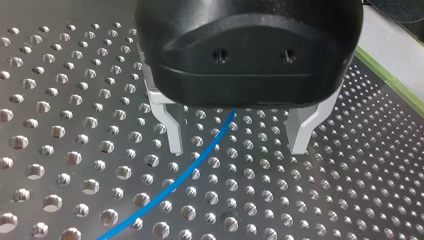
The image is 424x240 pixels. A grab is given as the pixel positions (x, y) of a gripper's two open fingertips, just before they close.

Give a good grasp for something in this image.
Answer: [[191, 127], [237, 159]]

